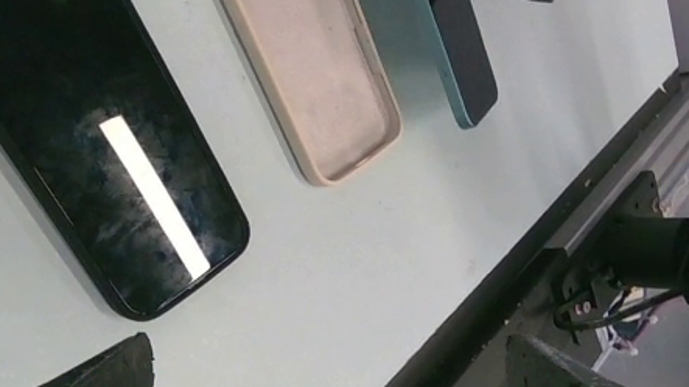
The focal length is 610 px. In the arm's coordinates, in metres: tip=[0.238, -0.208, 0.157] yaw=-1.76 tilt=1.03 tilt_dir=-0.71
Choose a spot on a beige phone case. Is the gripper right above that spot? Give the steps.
Beige phone case: pixel (294, 13)
Going straight down, the gripper lands at: (118, 311)
Error right in the picture ≈ 0.098 m
Error up in the picture ≈ 0.150 m
Picture right, in the arm's axes = (cos(yaw), sin(yaw)) = (cos(-1.76), sin(-1.76)) = (-0.188, -0.982)
Picture up, in the arm's axes = (-sin(yaw), cos(yaw)) = (0.982, -0.188)
Move = error right × picture right + error up × picture up = 0.098 × (-0.188, -0.982) + 0.150 × (0.982, -0.188) = (0.129, -0.124) m
Goal = tip + move = (0.238, -0.208) + (0.129, -0.124) = (0.367, -0.332) m
Length of the move = √(0.129² + (-0.124)²) = 0.179 m
Lined up (within 0.02 m)? 0.179 ≥ 0.02, so no
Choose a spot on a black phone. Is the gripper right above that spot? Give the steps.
Black phone: pixel (36, 28)
Going straight down, the gripper lands at: (118, 311)
Error right in the picture ≈ -0.030 m
Error up in the picture ≈ 0.111 m
Picture right, in the arm's axes = (cos(yaw), sin(yaw)) = (cos(-1.76), sin(-1.76)) = (-0.188, -0.982)
Picture up, in the arm's axes = (-sin(yaw), cos(yaw)) = (0.982, -0.188)
Move = error right × picture right + error up × picture up = -0.030 × (-0.188, -0.982) + 0.111 × (0.982, -0.188) = (0.115, 0.009) m
Goal = tip + move = (0.238, -0.208) + (0.115, 0.009) = (0.353, -0.199) m
Length of the move = √(0.115² + 0.009²) = 0.115 m
Lined up (within 0.02 m)? 0.115 ≥ 0.02, so no
